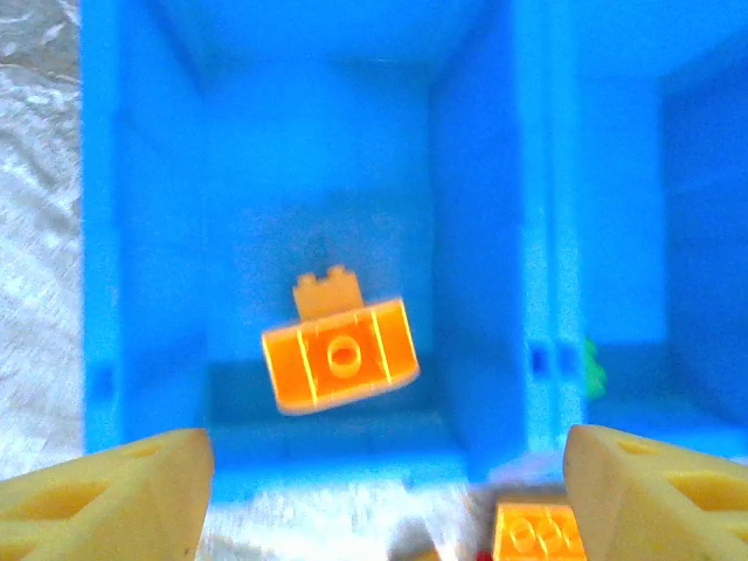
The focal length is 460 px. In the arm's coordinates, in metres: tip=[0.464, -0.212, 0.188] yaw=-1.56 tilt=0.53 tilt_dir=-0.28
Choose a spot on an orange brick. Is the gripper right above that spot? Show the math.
Orange brick: at (341, 357)
Spot straight below the gripper: (347, 382)
Offset right in the picture ≈ -0.002 m
Offset up in the picture ≈ 0.010 m
Picture right, in the arm's axes = (cos(yaw), sin(yaw)) = (cos(-1.56), sin(-1.56)) = (0.011, -1.000)
Picture up, in the arm's axes = (-sin(yaw), cos(yaw)) = (1.000, 0.011)
Move = offset right * picture right + offset up * picture up = -0.002 * (0.011, -1.000) + 0.010 * (1.000, 0.011) = (0.010, 0.002) m
Target = tip + move = (0.464, -0.212) + (0.010, 0.002) = (0.474, -0.210) m
Length of the move = sqrt(0.010^2 + 0.002^2) = 0.010 m
Lined up (within 0.02 m)? 0.010 < 0.02, so yes
